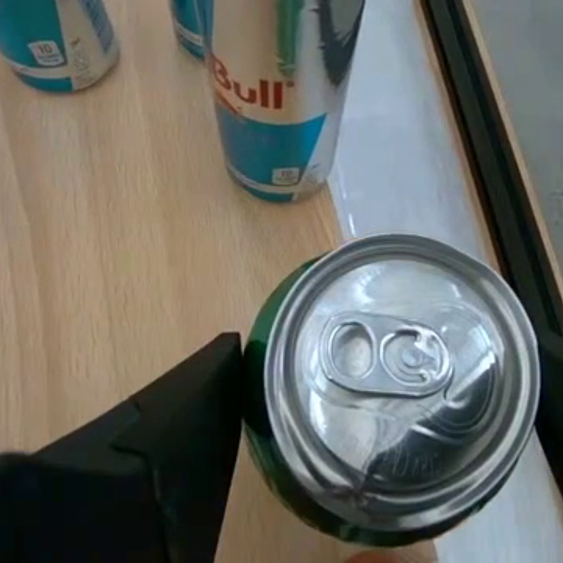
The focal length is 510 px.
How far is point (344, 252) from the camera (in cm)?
10.4
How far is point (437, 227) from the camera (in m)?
0.279
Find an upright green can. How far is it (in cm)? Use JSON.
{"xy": [390, 388], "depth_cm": 9.5}
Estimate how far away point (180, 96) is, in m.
0.234
